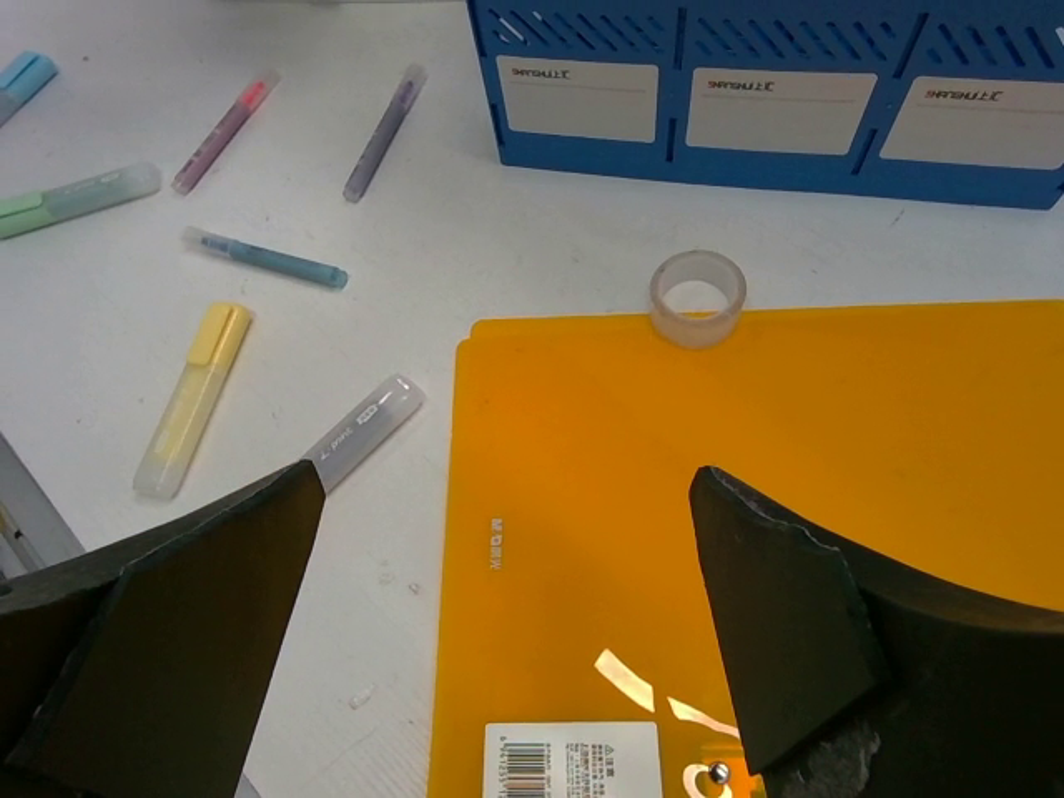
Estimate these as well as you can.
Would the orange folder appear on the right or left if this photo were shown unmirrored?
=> Right.
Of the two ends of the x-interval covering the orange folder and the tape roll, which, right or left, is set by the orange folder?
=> Right.
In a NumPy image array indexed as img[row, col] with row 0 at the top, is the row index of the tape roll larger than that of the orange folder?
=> No.
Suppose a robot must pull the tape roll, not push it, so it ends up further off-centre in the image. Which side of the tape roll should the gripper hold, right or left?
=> Right.
